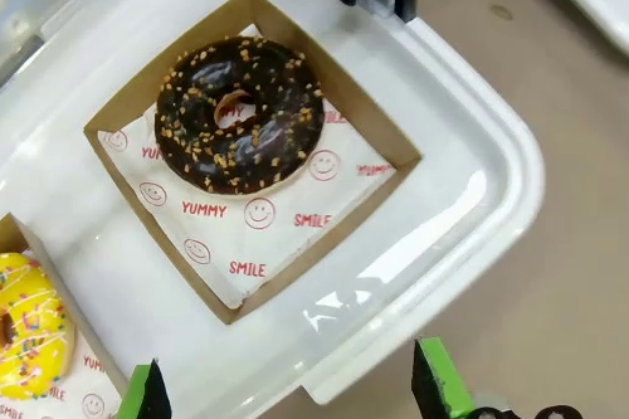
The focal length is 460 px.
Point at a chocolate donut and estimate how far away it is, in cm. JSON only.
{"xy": [243, 157], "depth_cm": 22.0}
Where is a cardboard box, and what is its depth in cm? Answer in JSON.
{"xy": [245, 9], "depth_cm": 25.2}
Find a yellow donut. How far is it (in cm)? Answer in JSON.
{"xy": [19, 334], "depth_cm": 23.3}
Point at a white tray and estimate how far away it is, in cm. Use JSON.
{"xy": [25, 162], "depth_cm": 28.5}
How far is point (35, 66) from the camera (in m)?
0.28
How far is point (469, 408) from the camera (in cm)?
9.8
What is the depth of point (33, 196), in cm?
28.0
